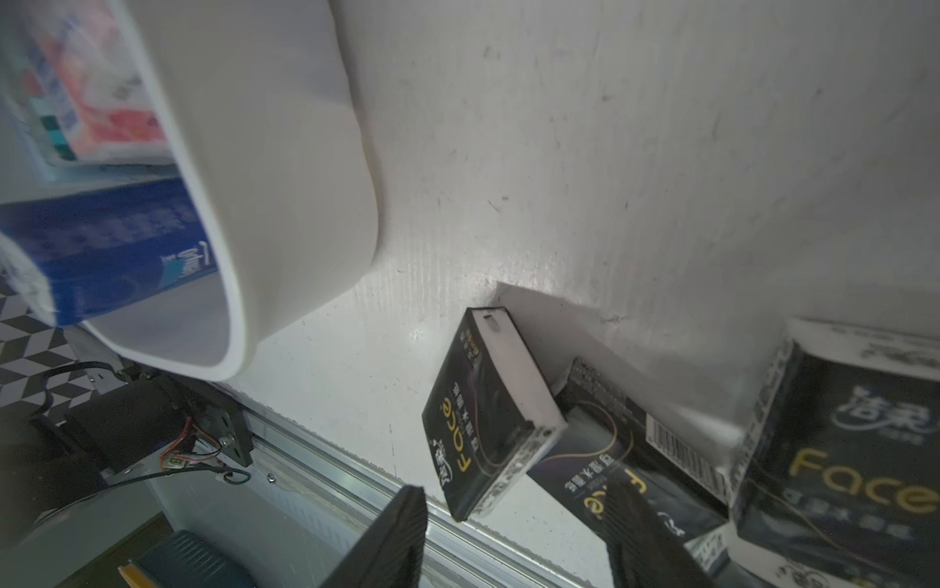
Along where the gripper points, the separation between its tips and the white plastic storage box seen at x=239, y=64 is 3 centimetres.
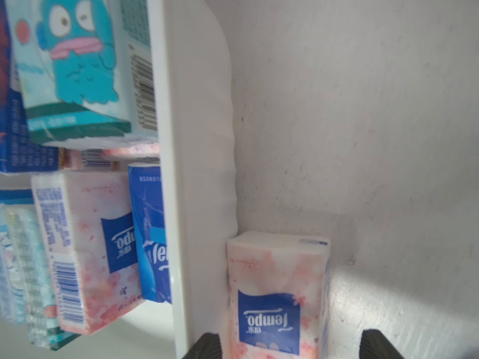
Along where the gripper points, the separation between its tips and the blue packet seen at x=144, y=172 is 4 centimetres.
